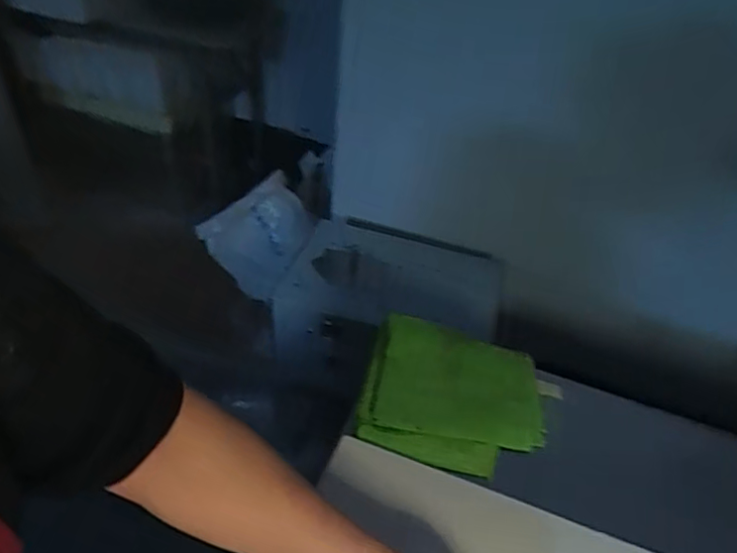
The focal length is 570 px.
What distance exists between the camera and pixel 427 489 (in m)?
0.61

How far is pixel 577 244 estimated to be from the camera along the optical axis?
4.077ft

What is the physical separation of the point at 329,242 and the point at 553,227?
483 mm

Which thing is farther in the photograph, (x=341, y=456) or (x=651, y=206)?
(x=651, y=206)

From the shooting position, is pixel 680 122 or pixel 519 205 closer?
pixel 680 122

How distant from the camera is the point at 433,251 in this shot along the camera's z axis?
4.308 ft

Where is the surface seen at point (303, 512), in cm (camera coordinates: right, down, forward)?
(-4.4, 15.9, 38.7)

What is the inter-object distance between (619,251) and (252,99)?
1.52 metres

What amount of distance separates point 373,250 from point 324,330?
0.22m

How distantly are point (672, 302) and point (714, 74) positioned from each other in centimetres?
81.8

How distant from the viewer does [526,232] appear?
1.27 metres

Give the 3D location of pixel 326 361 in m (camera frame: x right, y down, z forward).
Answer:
(-0.095, 0.191, 1.295)

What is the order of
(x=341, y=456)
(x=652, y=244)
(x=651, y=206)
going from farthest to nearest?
(x=652, y=244), (x=651, y=206), (x=341, y=456)

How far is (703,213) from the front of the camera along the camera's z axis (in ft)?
3.55

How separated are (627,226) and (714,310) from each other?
36.5 centimetres

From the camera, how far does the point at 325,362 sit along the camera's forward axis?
1309 mm

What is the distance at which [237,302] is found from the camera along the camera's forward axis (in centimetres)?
195.4

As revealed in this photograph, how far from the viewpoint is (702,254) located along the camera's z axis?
1.22 m

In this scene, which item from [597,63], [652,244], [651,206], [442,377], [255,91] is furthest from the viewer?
[255,91]

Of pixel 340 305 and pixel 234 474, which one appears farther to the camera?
pixel 340 305

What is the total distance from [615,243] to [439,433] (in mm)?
788

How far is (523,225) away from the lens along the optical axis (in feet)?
4.08

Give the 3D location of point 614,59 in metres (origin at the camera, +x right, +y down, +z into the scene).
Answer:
(0.228, -0.201, 0.531)
